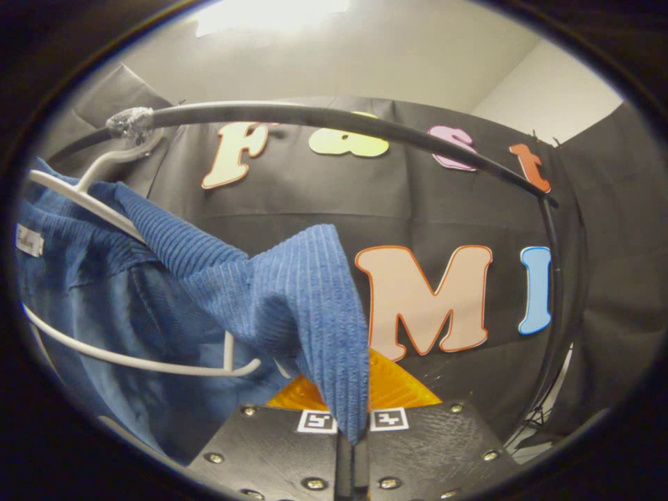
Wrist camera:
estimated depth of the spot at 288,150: 58.1 cm.
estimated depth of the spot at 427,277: 45.6 cm.
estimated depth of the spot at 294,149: 58.3 cm.
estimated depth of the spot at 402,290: 44.9 cm.
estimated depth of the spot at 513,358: 40.6 cm.
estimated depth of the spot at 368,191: 52.8 cm.
